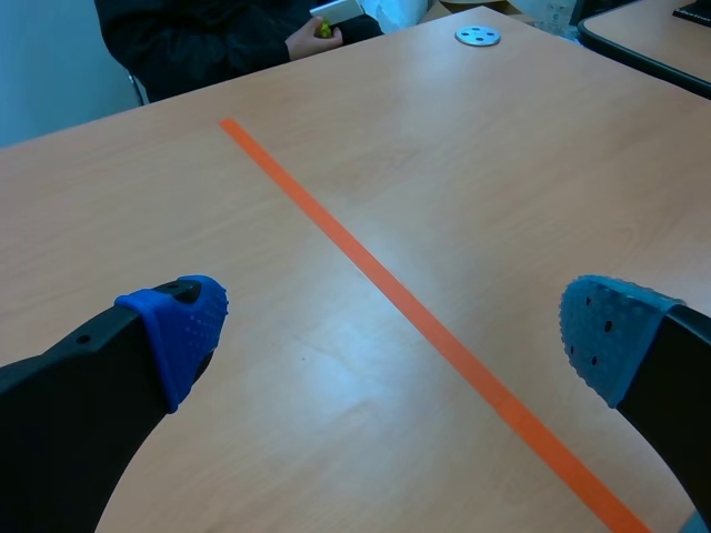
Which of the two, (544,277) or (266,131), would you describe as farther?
(266,131)

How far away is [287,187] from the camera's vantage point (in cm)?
45.8

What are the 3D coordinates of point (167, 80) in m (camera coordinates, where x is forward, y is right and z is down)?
(0.756, -0.336, -0.340)

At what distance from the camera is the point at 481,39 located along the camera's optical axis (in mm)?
718

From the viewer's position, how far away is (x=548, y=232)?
42.5cm

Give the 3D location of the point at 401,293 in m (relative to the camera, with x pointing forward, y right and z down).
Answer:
(0.380, 0.036, 0.016)

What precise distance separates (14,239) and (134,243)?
11.6 cm

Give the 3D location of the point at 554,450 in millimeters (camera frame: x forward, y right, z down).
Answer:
(300, 135, 122)

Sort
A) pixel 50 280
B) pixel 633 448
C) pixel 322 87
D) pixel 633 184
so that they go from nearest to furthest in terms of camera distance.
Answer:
pixel 633 448
pixel 50 280
pixel 633 184
pixel 322 87

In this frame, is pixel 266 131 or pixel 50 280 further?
pixel 266 131

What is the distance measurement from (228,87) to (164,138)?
12.6 cm

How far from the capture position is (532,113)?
0.559 m

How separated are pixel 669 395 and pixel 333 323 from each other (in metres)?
0.295

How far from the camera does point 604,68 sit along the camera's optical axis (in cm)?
64.1

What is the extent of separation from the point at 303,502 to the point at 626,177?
474mm

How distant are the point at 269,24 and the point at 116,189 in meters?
0.453

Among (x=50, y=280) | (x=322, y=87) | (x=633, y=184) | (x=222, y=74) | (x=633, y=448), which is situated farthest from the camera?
(x=222, y=74)

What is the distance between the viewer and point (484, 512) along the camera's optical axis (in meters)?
0.276

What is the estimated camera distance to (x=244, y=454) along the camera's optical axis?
0.295m

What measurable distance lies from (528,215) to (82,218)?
44.4cm

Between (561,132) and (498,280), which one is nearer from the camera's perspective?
(498,280)

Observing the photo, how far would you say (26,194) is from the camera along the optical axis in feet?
1.475

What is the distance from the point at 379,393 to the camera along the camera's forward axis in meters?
0.325
